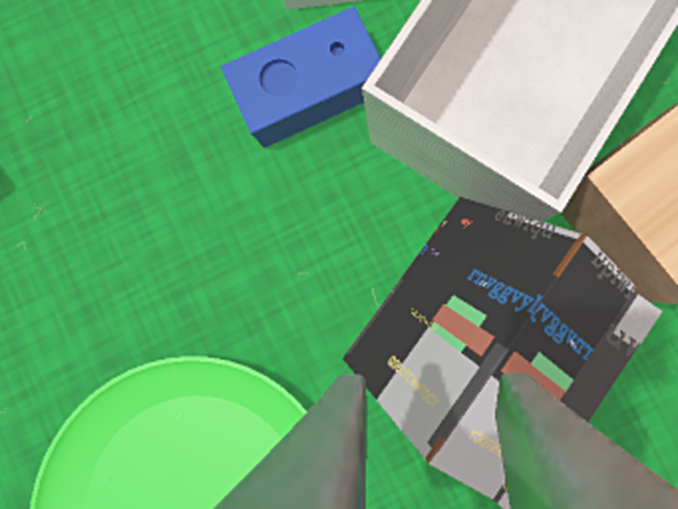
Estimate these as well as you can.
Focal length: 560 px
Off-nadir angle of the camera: 7°
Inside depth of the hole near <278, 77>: 0.4cm
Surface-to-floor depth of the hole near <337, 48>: 0.6cm
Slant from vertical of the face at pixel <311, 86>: 90°
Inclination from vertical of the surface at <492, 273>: 32°
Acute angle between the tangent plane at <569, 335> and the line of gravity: 58°
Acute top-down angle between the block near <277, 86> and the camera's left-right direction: 25°
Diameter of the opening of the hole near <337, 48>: 0.7cm
